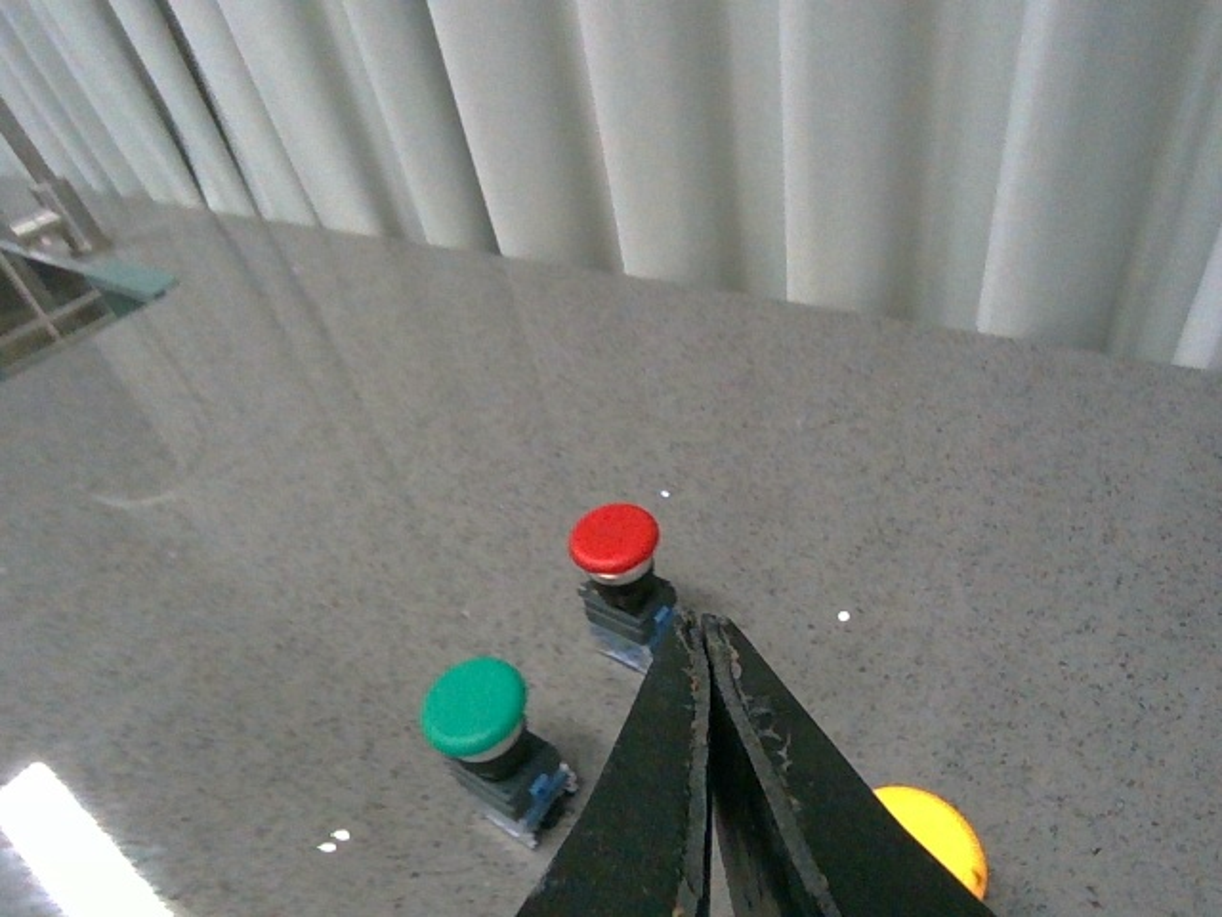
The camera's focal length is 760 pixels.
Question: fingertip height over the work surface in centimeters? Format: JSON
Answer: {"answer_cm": 21.8}

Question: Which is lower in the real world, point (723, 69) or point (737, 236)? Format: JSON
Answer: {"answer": "point (737, 236)"}

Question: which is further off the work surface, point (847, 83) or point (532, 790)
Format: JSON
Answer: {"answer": "point (847, 83)"}

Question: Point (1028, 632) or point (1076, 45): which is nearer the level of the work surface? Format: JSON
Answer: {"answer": "point (1028, 632)"}

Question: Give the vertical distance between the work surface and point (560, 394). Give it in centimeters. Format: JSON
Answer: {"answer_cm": 0.0}

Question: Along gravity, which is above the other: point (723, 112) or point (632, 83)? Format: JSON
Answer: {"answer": "point (632, 83)"}

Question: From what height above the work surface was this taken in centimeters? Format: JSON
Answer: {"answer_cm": 30.0}

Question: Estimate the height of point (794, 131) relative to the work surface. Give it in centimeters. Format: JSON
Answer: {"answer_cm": 12.7}

